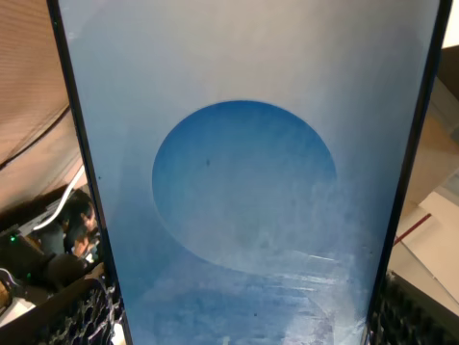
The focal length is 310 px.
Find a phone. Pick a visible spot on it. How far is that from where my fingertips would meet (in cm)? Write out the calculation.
Where the fingertips would meet: pixel (245, 284), depth ≈ 9.5 cm
Phone: pixel (249, 100), depth ≈ 7.0 cm
Ahead = object depth − fingertip depth = 7.0 − 9.5 = -2.5 cm
Right of the fingertips ≈ 0.1 cm
Down from the fingertips ≈ -5.0 cm
Total distance = √(ahead² + right² + down²) = √((-2.5)² + 0.1² + (-5.0)²) = 5.6 cm
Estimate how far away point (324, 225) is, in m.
0.082
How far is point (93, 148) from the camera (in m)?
0.075
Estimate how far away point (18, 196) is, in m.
0.488
